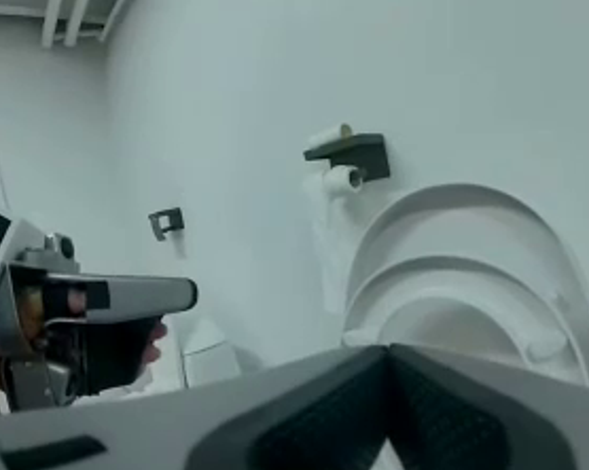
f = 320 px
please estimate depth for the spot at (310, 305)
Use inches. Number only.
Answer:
38.7
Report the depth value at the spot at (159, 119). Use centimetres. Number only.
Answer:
159.7
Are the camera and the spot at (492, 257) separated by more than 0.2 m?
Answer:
Yes
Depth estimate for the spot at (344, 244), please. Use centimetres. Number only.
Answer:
70.4
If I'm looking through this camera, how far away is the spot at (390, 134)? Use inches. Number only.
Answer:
25.7
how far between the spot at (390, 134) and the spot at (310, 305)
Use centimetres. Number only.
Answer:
57.2
